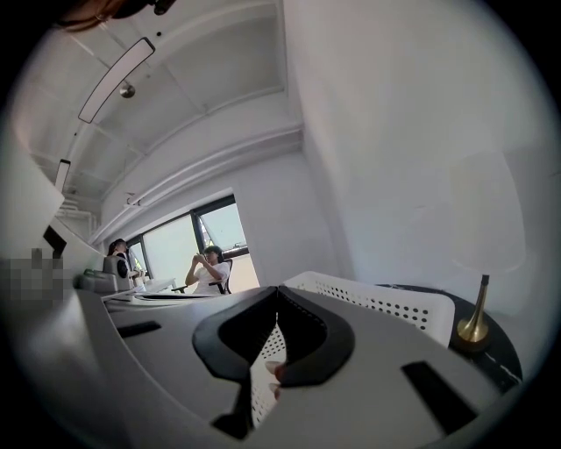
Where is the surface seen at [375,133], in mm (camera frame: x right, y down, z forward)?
(379, -357, 408)

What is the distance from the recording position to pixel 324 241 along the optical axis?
1599mm

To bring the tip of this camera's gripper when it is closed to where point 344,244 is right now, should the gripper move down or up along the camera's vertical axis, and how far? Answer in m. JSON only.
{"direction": "down", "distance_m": 0.151}

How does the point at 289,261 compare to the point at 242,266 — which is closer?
the point at 289,261

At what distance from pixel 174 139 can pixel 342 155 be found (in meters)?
2.568

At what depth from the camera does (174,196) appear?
1.775 meters

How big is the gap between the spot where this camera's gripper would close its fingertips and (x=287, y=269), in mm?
1628

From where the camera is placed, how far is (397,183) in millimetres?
399

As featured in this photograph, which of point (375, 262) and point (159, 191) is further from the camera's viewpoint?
point (159, 191)

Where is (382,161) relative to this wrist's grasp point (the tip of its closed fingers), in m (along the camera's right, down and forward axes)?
(0.422, -0.302, 0.331)

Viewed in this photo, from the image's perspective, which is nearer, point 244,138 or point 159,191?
point 244,138

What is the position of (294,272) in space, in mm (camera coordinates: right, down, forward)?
(164, 636, 1630)

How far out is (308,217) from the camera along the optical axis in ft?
5.297

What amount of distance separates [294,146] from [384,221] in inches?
55.57

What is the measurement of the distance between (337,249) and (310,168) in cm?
100.7

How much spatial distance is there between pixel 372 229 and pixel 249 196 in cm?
141.6

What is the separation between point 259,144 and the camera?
53.78 inches

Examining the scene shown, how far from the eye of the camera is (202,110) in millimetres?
1582

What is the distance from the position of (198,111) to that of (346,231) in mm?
2773

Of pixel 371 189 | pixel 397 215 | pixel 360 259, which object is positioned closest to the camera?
pixel 397 215

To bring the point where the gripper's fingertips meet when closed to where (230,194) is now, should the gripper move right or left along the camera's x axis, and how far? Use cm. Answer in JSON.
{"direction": "left", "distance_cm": 75.7}

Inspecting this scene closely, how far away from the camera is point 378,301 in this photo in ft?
0.614

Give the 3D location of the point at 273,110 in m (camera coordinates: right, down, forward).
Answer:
(-0.103, -1.578, 1.550)

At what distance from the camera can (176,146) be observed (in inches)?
65.35

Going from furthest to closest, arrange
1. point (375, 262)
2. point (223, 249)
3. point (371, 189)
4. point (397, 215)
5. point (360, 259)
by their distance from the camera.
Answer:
1. point (223, 249)
2. point (360, 259)
3. point (375, 262)
4. point (371, 189)
5. point (397, 215)

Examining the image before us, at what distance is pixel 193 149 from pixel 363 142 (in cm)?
215.5

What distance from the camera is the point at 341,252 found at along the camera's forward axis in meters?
1.328
